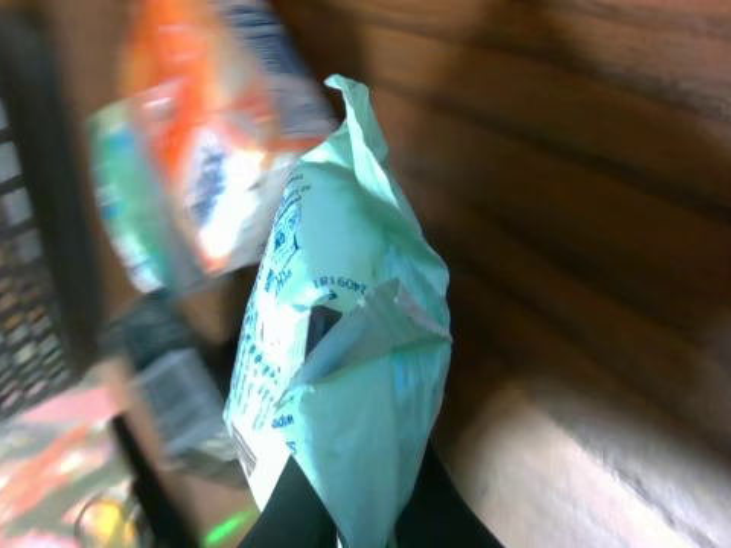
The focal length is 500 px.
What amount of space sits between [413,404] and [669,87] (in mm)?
55

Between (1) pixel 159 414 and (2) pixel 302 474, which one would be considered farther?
(1) pixel 159 414

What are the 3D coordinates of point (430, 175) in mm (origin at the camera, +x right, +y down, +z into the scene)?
(13, -20, 103)

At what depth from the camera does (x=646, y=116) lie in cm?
6.9

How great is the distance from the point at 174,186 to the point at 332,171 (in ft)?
0.212

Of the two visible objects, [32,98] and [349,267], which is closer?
[349,267]

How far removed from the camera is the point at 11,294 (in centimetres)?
39.5

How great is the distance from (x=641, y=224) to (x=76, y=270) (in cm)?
46.1

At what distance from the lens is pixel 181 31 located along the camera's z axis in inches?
4.55

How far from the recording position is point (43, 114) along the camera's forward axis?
1.159 feet

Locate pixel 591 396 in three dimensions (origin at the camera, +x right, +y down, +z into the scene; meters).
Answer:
(0.040, 0.021, 0.088)

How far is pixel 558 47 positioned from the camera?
7.5 cm

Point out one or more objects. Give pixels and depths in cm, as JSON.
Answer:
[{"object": "mint-green packet", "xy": [352, 343], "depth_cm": 7.3}]

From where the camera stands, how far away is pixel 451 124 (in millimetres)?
95

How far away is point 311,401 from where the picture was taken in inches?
2.68

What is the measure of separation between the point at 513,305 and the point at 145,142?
0.440ft

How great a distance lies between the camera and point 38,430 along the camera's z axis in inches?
36.80
